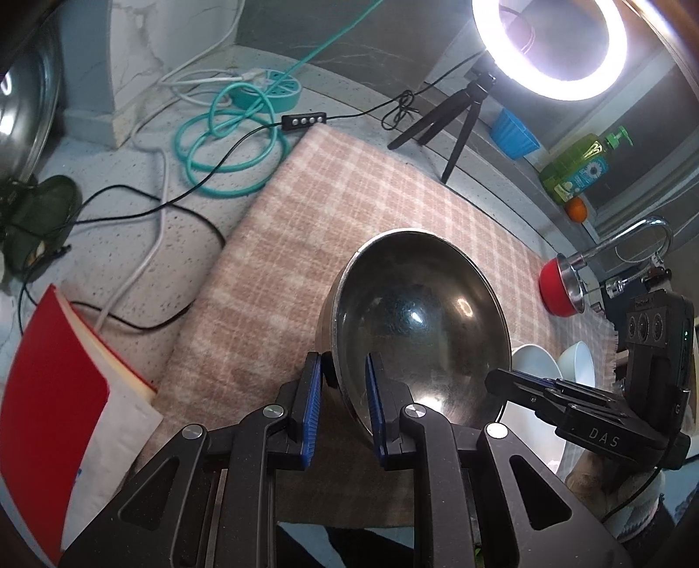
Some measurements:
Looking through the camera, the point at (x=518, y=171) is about 431 mm away.
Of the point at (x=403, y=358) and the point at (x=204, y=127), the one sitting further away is the point at (x=204, y=127).
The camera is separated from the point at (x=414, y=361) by 173 mm.
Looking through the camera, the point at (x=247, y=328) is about 184 mm away.
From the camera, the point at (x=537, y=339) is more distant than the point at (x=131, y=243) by 122 mm.
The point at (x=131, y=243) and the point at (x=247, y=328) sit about 148 mm from each other.
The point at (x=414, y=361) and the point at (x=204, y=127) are 363 mm apart.
